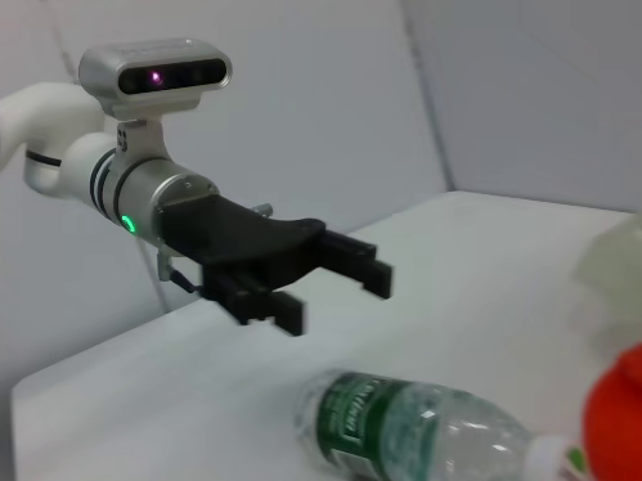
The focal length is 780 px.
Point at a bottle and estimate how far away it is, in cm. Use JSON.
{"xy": [439, 444], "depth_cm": 40.2}
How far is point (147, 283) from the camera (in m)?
0.937
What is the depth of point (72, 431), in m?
0.697
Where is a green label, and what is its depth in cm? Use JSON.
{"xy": [355, 401], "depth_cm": 44.7}
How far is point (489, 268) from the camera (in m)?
0.736
